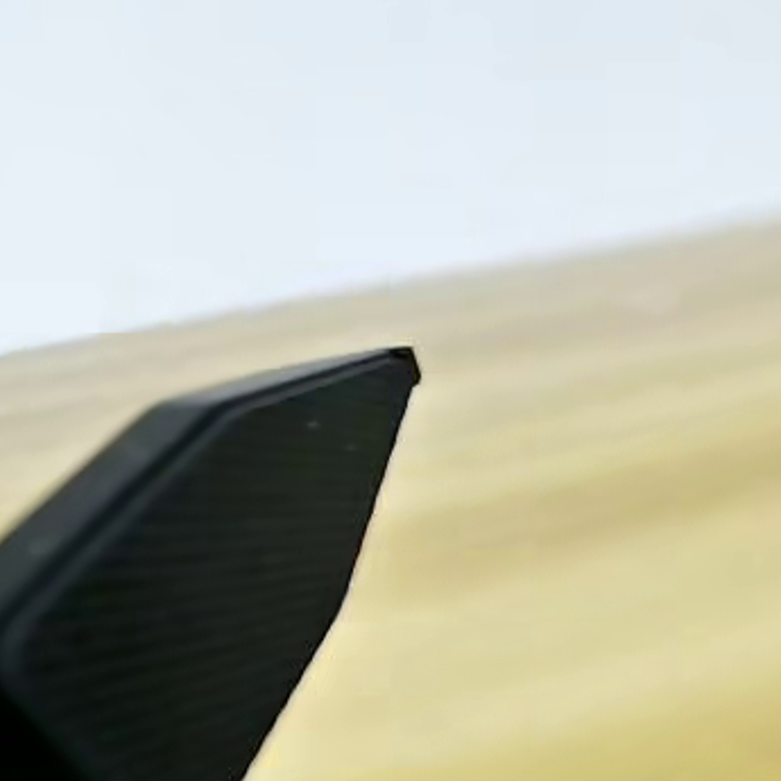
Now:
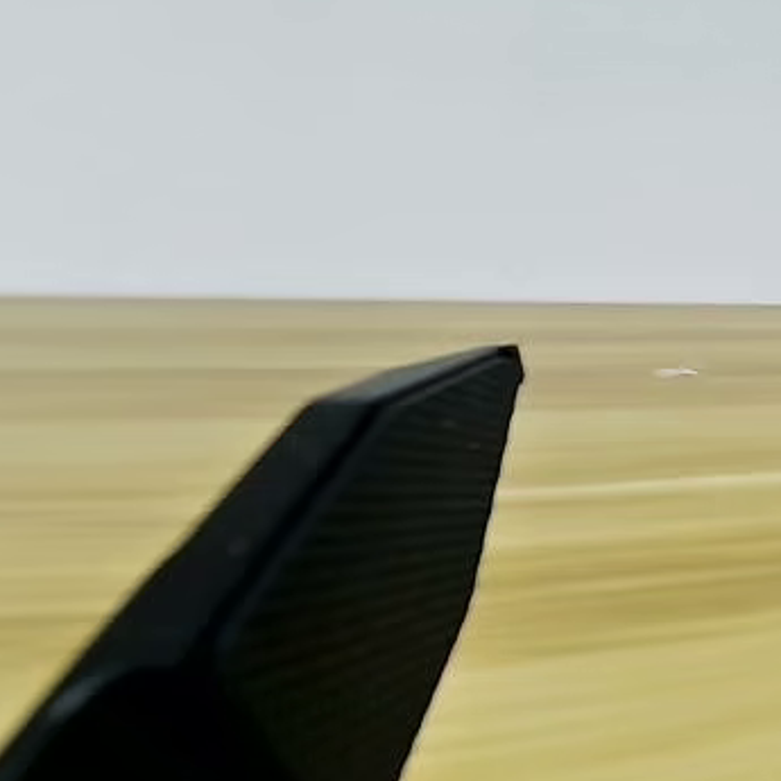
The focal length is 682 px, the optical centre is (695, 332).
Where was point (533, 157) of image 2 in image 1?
[443, 102]
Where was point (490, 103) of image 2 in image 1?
[385, 56]
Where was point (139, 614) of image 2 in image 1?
on the gripper
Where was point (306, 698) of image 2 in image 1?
on the gripper
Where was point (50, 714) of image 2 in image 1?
on the gripper
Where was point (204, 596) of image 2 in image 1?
on the gripper
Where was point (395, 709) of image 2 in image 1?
on the gripper
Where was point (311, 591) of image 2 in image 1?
on the gripper
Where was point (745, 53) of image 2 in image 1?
out of view
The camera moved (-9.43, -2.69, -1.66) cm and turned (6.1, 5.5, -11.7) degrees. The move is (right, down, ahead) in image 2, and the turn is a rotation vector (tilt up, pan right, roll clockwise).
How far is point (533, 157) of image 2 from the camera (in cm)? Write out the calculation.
Match in image 1: (443, 102)
Lens distortion: small
With the camera's turn undone = (443, 102) rotated by (-6.1, -5.5, 11.7) degrees = (422, 121)
Parallax in x = 422 - 533 = -111 px
Pixels from centre = 422 - 695 = -273 px
Depth = (focal length × move right - pixels from centre × move ahead) / parallax = (682 × (-9.43) - (-273) × (-1.66)) / (-111) = (-6431.26 - 453.18) / (-111) = -6884.44 / (-111) = 62.0 cm
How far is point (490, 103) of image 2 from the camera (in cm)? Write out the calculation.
Match in image 1: (385, 56)
Lens distortion: small
With the camera's turn undone = (385, 56) rotated by (-6.1, -5.5, 11.7) degrees = (374, 64)
Parallax in x = 374 - 490 = -116 px
Pixels from centre = 374 - 695 = -321 px
Depth = (focal length × move right - pixels from centre × move ahead) / parallax = (682 × (-9.43) - (-321) × (-1.66)) / (-116) = (-6431.26 - 532.86) / (-116) = -6964.12 / (-116) = 60.0 cm
